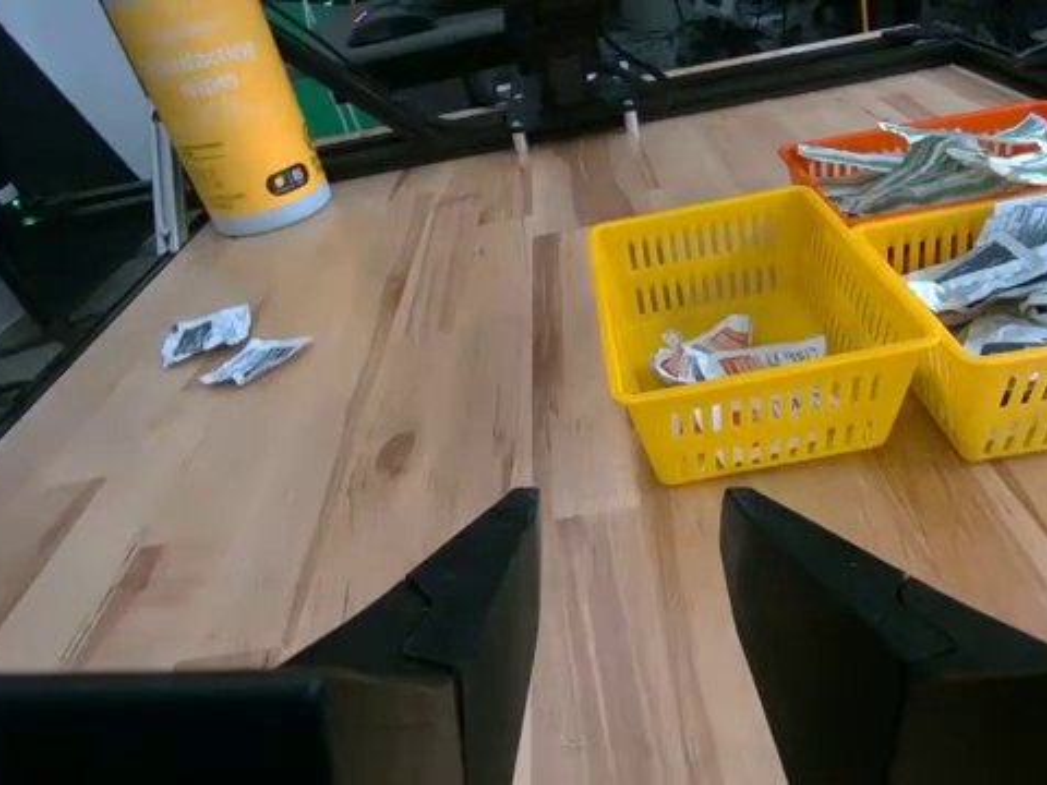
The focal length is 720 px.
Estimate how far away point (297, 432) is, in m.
0.36
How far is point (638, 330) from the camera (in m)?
0.38
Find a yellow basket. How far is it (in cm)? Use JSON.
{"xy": [757, 254], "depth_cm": 36.8}
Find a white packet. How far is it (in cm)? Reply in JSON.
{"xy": [219, 330], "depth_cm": 46.2}
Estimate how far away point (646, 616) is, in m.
0.24
